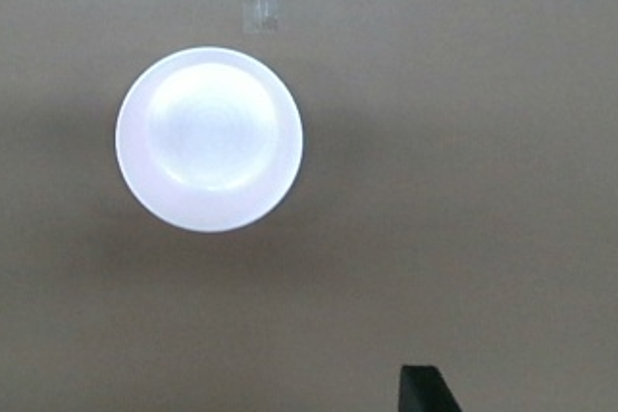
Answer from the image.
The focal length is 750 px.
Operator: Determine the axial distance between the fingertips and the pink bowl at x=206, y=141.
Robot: I'd say 36.2 centimeters.
